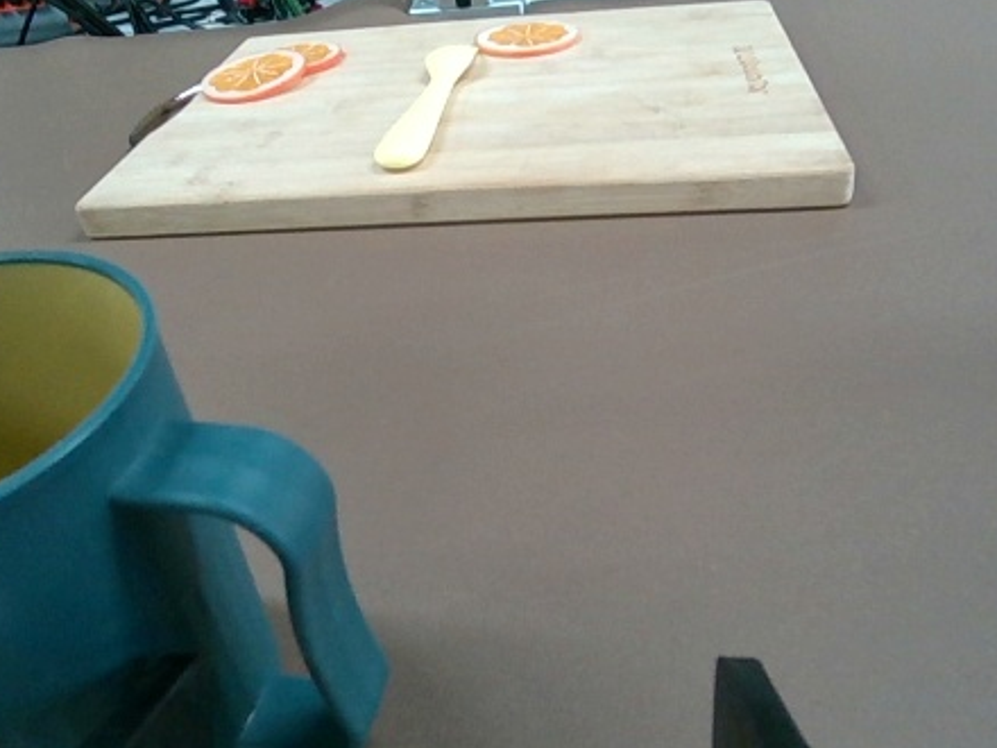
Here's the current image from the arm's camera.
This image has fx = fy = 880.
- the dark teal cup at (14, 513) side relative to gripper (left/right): left
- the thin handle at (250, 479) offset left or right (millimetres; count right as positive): -31
